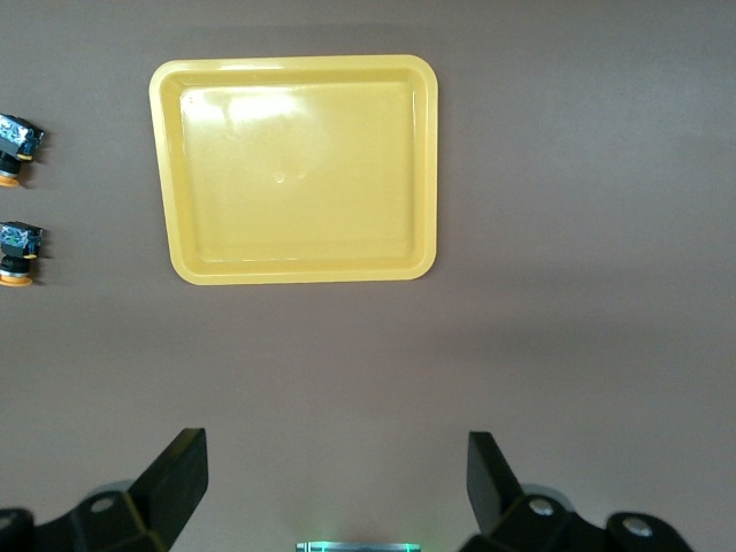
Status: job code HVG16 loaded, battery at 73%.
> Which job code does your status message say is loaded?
The loaded job code is HVG16.
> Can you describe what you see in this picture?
A shiny yellow tray sits on a plain grey surface, with two small electronic devices at the left edge and dark gripper fingers at the bottom.
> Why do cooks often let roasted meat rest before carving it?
Resting helps the meat hold on to its juices, so less runs out when it is cut.
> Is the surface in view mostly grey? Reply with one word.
Yes
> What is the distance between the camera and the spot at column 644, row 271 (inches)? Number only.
23.4
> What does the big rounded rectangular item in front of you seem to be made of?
Shiny plastic
